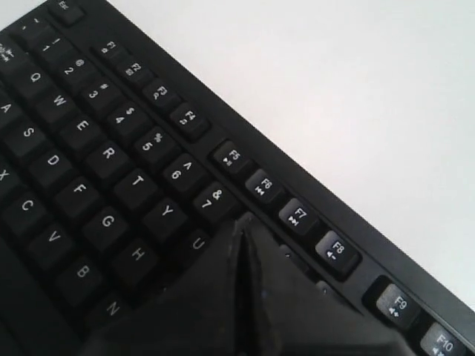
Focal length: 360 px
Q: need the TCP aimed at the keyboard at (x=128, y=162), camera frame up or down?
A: up
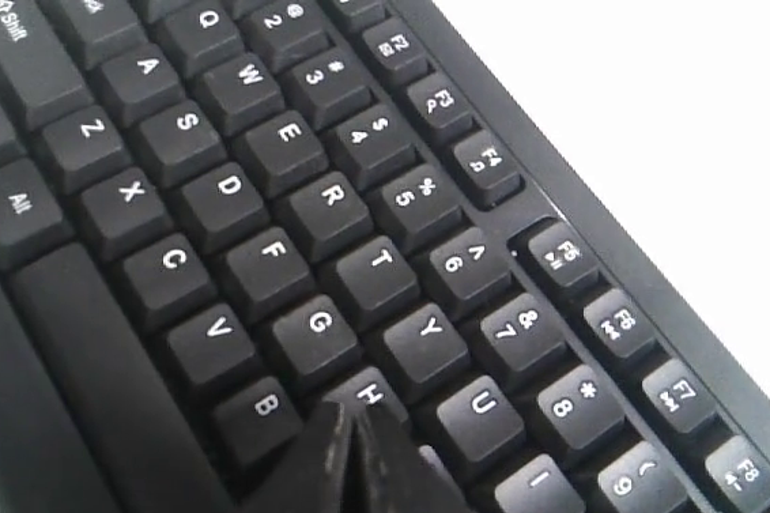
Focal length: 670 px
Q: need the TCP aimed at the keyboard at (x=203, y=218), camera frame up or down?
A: up
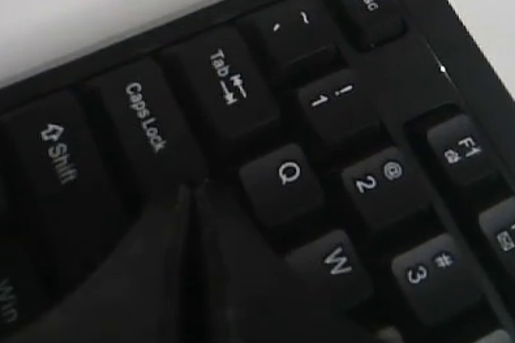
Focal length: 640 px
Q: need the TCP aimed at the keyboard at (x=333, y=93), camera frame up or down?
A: up
